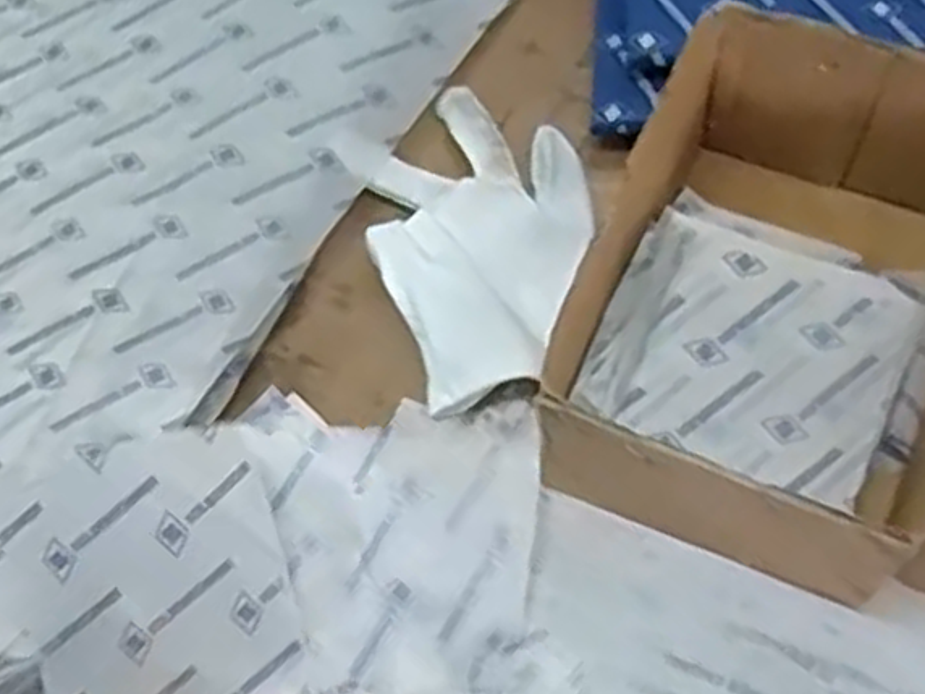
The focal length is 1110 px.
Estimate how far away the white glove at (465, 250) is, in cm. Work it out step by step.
Endpoints: (437, 103), (541, 373)
Real size ~ 14.1 cm
Apparent size = sqrt((541 - 437)**2 + (373 - 103)**2) = 289 px
Depth = focal length * real size / apparent size = 1110 * 14.1 / 289 = 54.2 cm
